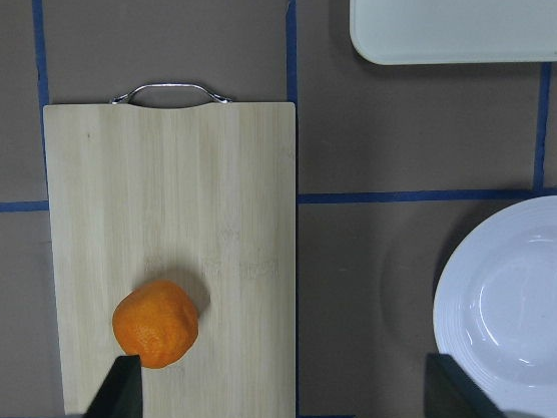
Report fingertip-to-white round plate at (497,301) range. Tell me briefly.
roughly 390 mm
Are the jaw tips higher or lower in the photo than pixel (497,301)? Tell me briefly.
In the photo, the jaw tips appear lower than pixel (497,301).
